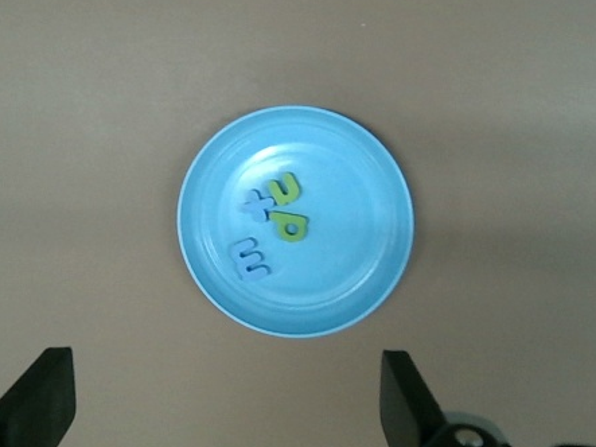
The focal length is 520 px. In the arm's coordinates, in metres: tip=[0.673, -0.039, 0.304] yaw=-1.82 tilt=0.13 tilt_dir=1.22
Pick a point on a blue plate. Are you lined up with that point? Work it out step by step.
Blue plate: pixel (296, 216)
Going straight down, the gripper lands at: (292, 226)
Offset right in the image ≈ 0.004 m
Offset up in the image ≈ 0.010 m
Image right, in the arm's axes = (cos(yaw), sin(yaw)) = (cos(-1.82), sin(-1.82)) = (-0.247, -0.969)
Image up, in the arm's axes = (-sin(yaw), cos(yaw)) = (0.969, -0.247)
Move = offset right × image right + offset up × image up = 0.004 × (-0.247, -0.969) + 0.010 × (0.969, -0.247) = (0.009, -0.006) m
Target = tip + move = (0.673, -0.039) + (0.009, -0.006) = (0.682, -0.045) m
Length of the move = √(0.009² + (-0.006)²) = 0.011 m
Lined up (within 0.02 m)? 0.011 < 0.02, so yes
